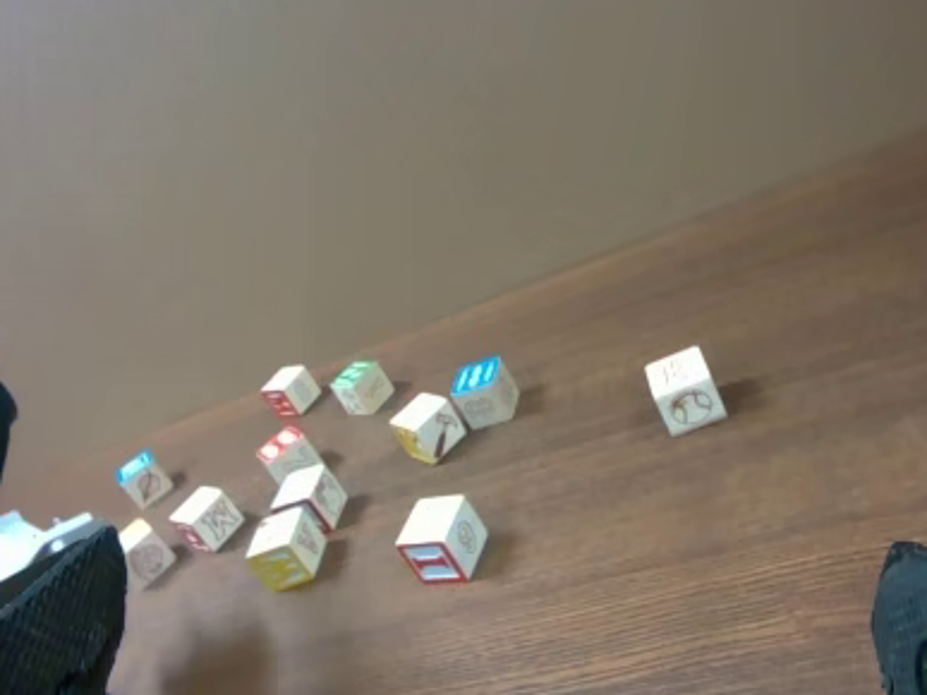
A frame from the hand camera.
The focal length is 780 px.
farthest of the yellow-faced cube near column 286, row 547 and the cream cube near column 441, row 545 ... yellow-faced cube
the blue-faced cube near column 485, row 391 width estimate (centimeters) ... 3.7
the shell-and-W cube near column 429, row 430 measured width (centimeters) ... 3.9
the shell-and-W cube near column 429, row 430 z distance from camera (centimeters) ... 47.4
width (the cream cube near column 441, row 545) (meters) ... 0.038
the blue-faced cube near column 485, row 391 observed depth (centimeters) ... 47.4
